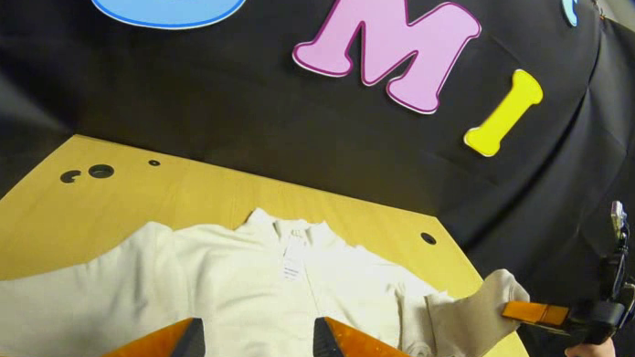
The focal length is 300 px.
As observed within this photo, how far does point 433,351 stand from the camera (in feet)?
1.329

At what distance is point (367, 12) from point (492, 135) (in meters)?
0.502

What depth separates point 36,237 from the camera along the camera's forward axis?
11.29 inches

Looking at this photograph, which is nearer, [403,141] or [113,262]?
[113,262]

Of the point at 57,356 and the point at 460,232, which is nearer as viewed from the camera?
the point at 57,356

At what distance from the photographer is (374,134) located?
661 millimetres

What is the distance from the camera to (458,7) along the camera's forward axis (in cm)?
45.1

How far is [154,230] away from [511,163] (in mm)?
971

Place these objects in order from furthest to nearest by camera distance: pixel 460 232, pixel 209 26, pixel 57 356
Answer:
1. pixel 460 232
2. pixel 209 26
3. pixel 57 356

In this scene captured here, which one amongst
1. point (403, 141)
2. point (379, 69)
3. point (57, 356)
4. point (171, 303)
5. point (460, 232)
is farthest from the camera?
point (460, 232)

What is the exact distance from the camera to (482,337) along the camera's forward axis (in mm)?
339

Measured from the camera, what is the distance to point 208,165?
2.284 ft

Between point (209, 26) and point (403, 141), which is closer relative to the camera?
point (209, 26)

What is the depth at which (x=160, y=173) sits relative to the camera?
58.8cm

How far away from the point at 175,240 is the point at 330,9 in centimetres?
52.1

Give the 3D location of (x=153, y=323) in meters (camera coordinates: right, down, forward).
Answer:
(-0.189, 0.199, 0.268)

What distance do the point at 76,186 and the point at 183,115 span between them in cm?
28.6

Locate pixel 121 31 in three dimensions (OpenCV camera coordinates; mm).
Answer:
(-340, -320, 383)

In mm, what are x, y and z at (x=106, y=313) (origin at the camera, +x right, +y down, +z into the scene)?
(-252, 190, 253)

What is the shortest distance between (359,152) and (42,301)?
702 millimetres

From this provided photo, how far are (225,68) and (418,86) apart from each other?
39.7cm

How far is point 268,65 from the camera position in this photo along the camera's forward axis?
0.504 m

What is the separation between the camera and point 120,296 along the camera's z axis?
28.5 cm
